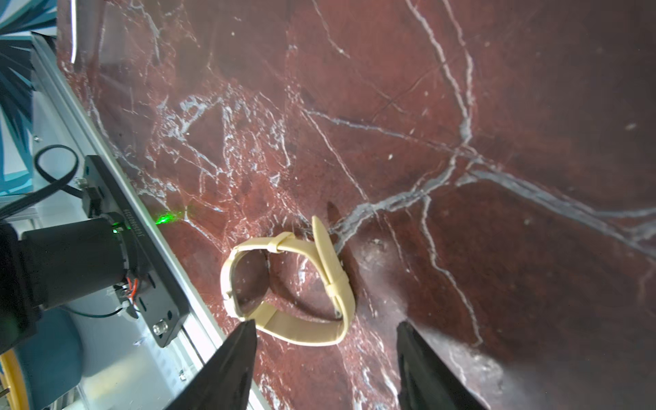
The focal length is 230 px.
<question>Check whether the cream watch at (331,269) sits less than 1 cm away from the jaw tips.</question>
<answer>No.</answer>
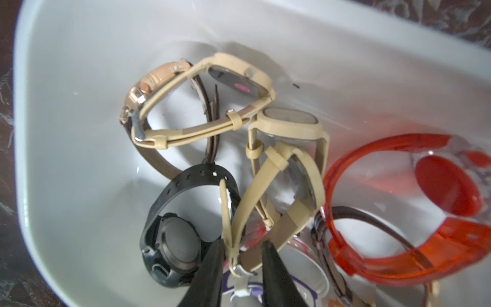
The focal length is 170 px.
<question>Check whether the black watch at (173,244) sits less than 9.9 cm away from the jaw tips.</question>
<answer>Yes.</answer>
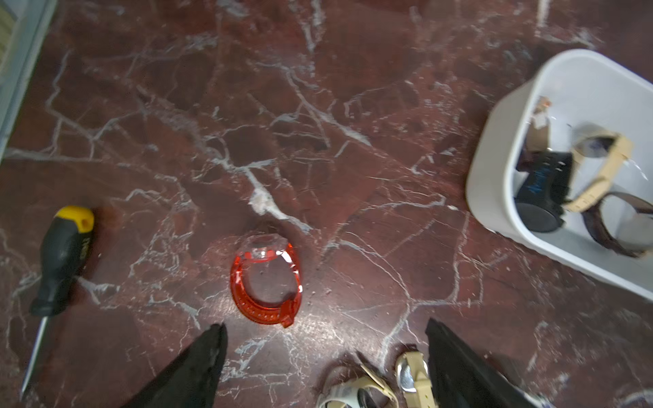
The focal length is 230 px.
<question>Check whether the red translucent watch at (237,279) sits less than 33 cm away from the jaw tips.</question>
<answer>Yes.</answer>
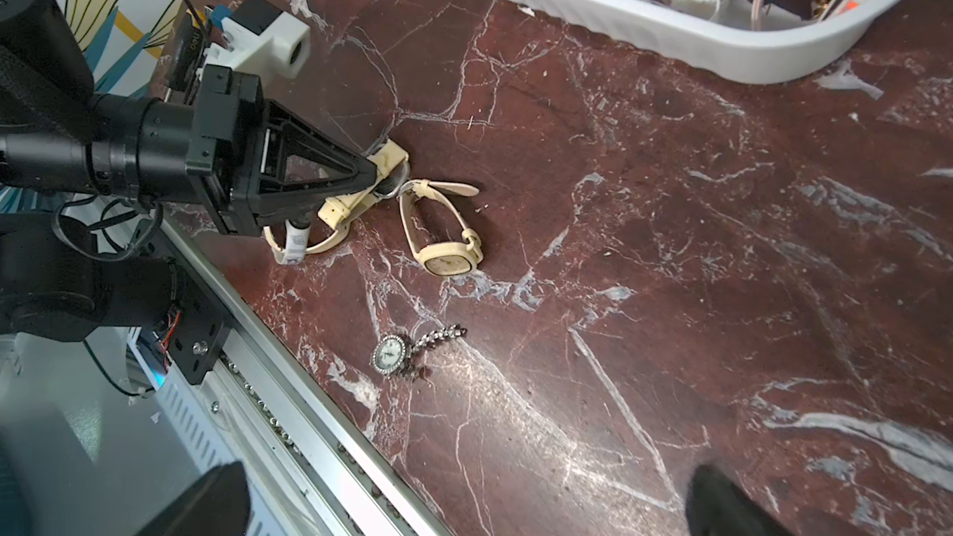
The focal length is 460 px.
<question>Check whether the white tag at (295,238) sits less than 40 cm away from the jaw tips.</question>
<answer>Yes.</answer>
